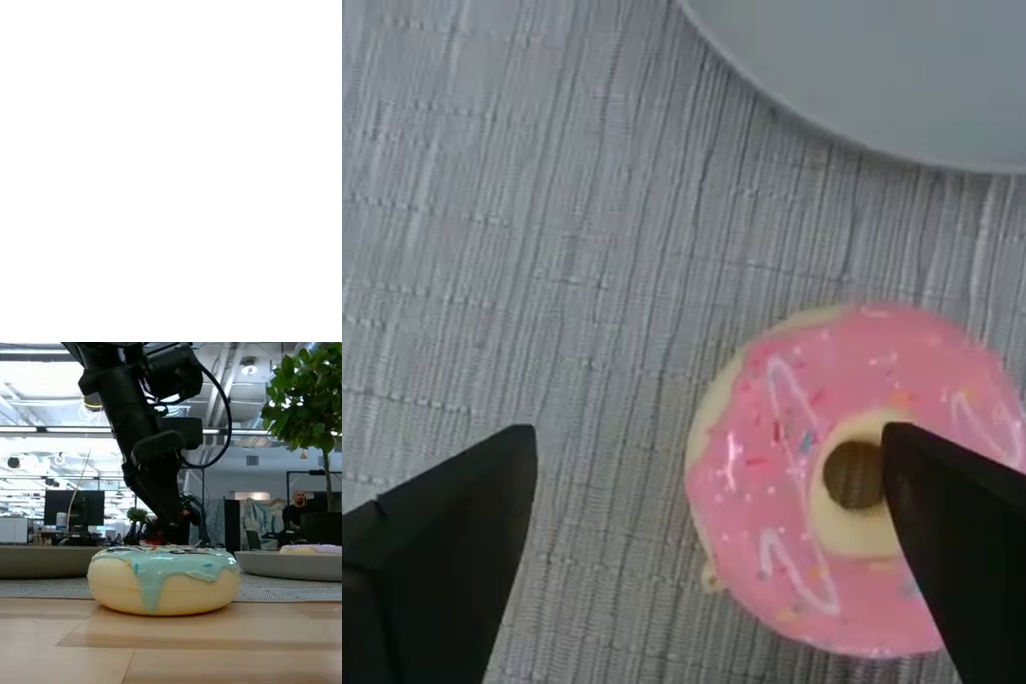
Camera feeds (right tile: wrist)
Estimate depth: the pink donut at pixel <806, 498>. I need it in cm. Roughly 13.6 centimetres
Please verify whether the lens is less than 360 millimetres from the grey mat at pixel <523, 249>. Yes
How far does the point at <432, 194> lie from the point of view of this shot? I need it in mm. Roughly 170 millimetres
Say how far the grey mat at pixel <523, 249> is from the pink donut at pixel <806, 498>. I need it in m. Roughly 0.098 metres
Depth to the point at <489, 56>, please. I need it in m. Roughly 0.172 metres
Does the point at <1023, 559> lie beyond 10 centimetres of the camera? No
